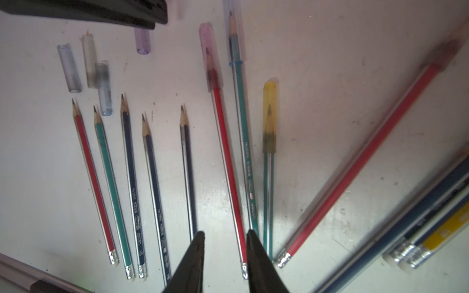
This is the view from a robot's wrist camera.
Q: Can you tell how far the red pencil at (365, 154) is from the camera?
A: Approximately 10.6 centimetres
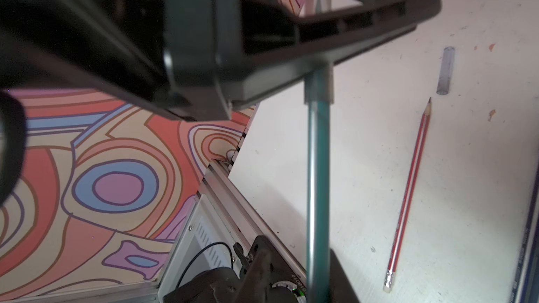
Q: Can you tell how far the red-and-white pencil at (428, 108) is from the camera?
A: Approximately 24.9 centimetres
